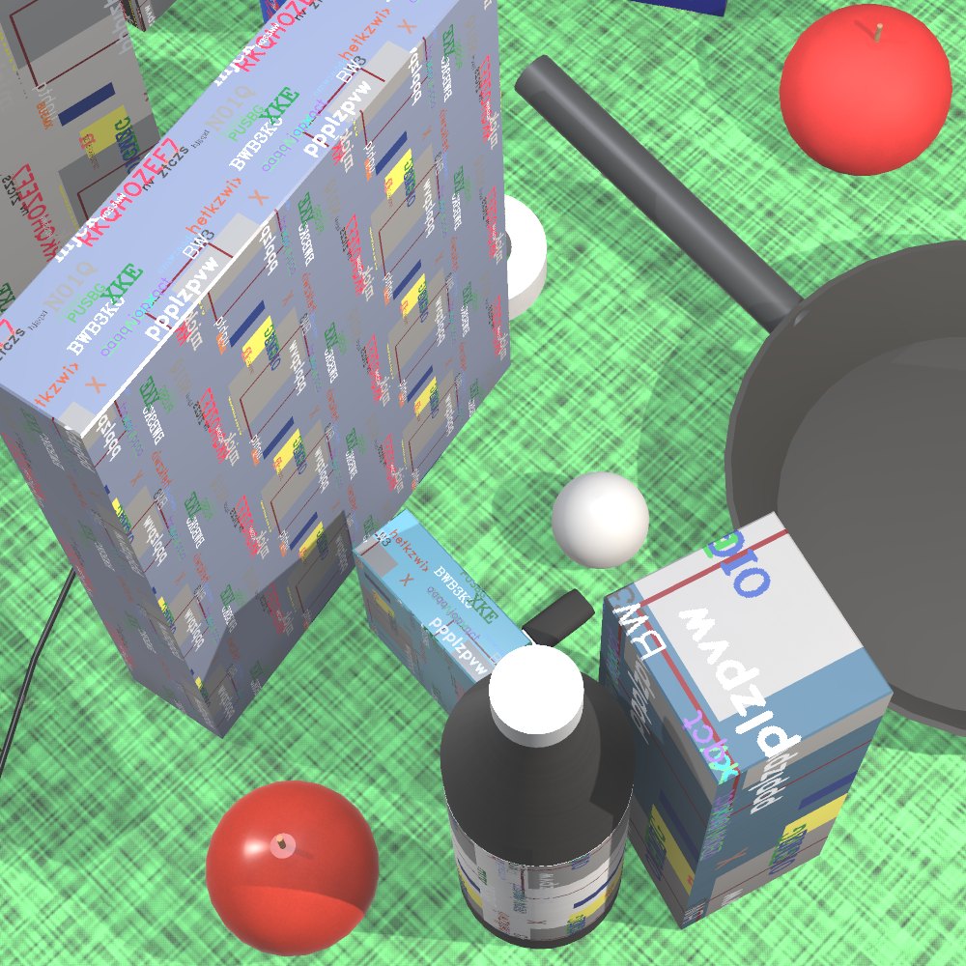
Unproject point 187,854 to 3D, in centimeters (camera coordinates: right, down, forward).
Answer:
(-12.3, 15.5, 81.6)

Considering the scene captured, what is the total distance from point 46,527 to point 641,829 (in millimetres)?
306

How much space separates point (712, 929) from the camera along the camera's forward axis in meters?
0.80

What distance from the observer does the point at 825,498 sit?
87.5cm

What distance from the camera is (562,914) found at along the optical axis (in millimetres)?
746

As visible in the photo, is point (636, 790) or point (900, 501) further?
point (900, 501)

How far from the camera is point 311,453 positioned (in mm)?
754

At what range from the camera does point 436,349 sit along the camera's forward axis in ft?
2.67

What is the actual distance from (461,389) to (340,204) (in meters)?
0.22

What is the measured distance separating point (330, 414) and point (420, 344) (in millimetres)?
63

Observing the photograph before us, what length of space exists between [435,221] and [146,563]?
0.17 m

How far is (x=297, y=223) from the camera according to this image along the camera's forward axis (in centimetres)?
63.7

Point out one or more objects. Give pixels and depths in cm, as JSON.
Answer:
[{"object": "plug", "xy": [558, 619], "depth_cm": 84.8}]

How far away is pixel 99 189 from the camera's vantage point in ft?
2.92

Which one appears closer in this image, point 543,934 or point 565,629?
point 543,934

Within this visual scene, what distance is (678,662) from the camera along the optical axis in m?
0.64

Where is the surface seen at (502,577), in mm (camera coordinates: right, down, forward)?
(9, 42, 867)

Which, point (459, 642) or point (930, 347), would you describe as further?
point (930, 347)
